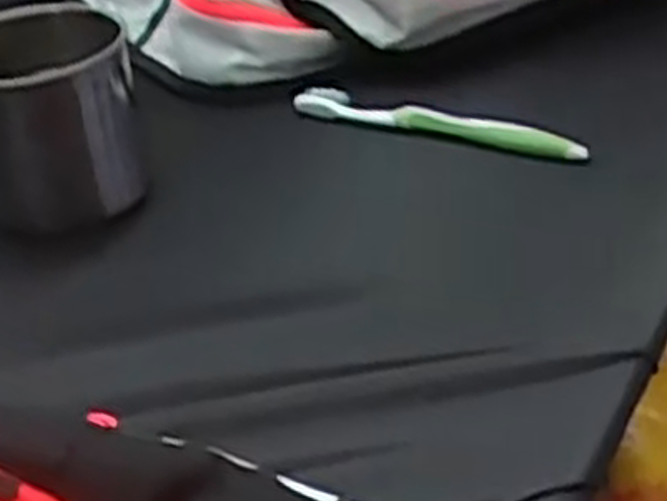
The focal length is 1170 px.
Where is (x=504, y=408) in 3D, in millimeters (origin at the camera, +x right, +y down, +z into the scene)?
(72, 67, 489)

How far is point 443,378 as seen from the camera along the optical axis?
500 mm

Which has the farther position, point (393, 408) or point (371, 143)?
point (371, 143)

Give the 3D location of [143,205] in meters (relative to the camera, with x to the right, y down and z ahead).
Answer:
(-0.108, -0.025, 0.672)

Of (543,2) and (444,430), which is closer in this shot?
(444,430)

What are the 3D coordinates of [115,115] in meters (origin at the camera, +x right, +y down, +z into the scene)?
(-0.119, -0.074, 0.649)

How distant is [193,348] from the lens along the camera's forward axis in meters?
0.537

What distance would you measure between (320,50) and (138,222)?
170 mm

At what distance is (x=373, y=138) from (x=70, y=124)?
7.23 inches

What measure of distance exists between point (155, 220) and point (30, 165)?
7.8 centimetres

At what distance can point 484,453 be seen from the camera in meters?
0.472

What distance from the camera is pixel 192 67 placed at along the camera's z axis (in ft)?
2.486

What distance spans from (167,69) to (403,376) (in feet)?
1.154

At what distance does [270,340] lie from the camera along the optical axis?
53.8 cm

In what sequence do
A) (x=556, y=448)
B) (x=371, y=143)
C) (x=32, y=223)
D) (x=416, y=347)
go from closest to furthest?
(x=556, y=448)
(x=416, y=347)
(x=32, y=223)
(x=371, y=143)

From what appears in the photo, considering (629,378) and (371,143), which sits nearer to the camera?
(629,378)

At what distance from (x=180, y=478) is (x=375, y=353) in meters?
0.136

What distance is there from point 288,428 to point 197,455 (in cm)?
7.6

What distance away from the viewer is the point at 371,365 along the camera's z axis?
1.691 feet

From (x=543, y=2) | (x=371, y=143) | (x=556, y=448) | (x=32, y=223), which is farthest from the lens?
(x=543, y=2)

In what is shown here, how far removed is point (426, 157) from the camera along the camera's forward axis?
70.1 cm

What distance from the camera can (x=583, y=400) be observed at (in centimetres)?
49.0

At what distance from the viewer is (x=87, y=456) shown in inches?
16.33
